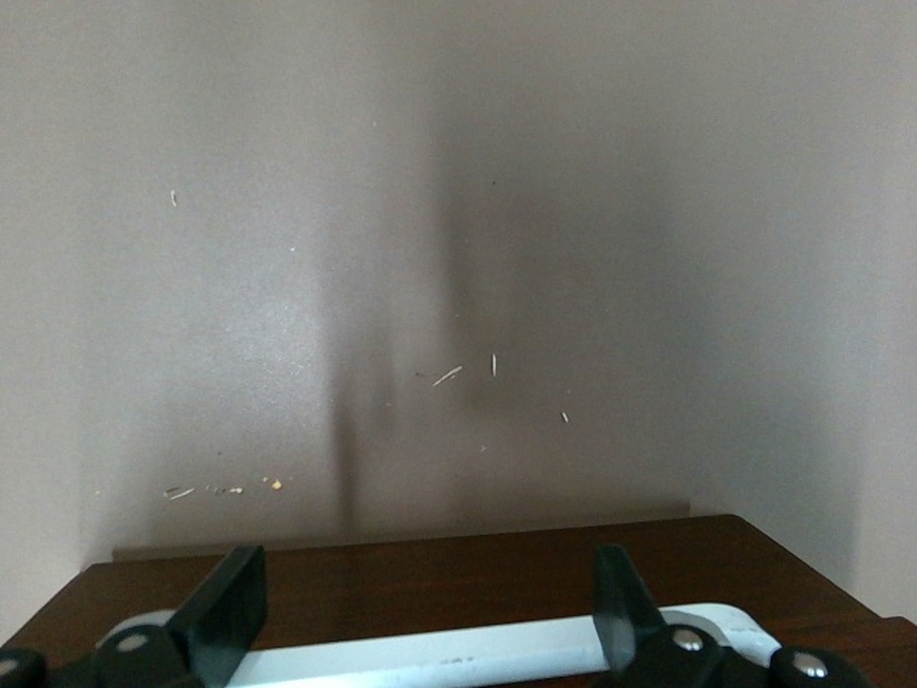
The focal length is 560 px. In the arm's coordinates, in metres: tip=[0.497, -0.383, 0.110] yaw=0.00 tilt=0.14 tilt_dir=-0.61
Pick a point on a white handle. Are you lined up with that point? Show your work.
White handle: pixel (459, 654)
Going straight down, the gripper lands at: (415, 435)
Error right in the image: about 0.007 m
Error up in the image: about -0.018 m
Image right, in the arm's axes = (cos(yaw), sin(yaw)) = (cos(0.00), sin(0.00)) = (1.000, 0.000)
Image up, in the arm's axes = (-sin(yaw), cos(yaw)) = (0.000, 1.000)
Move = error right * image right + error up * image up = 0.007 * (1.000, 0.000) + (-0.018) * (0.000, 1.000) = (0.007, -0.018) m
Target = tip + move = (0.497, -0.383) + (0.007, -0.018) = (0.504, -0.401) m
Length of the move = sqrt(0.007^2 + (-0.018)^2) = 0.019 m
Lined up (within 0.02 m)? 0.019 < 0.02, so yes
